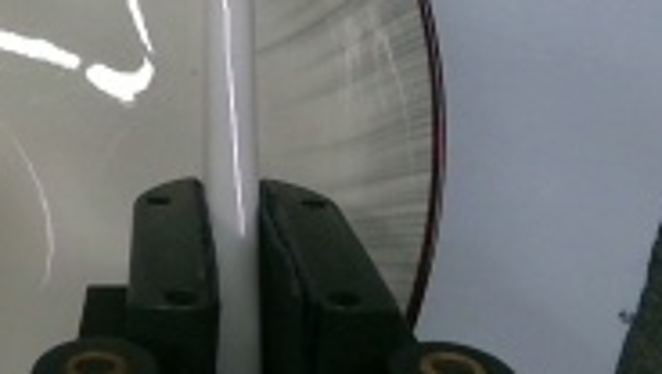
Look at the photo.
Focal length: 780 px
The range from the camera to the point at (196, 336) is 8 cm.
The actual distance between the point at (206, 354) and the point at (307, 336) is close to 1 cm.
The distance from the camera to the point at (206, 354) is 8 cm.
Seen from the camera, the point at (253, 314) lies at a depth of 10 cm.
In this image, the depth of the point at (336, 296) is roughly 8 cm.
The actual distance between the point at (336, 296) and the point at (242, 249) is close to 2 cm.
